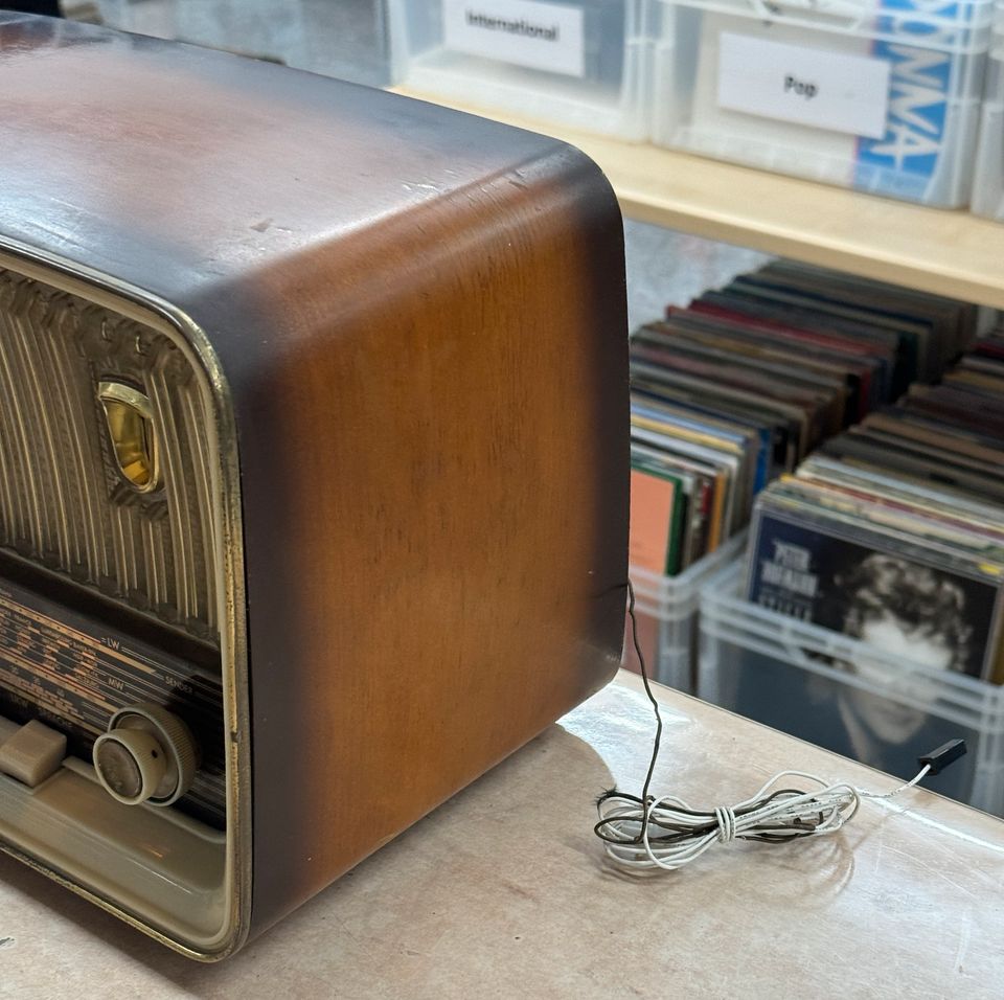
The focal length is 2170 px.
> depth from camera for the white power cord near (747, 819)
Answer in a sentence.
In this image, the depth of the white power cord near (747, 819) is roughly 135.9 cm.
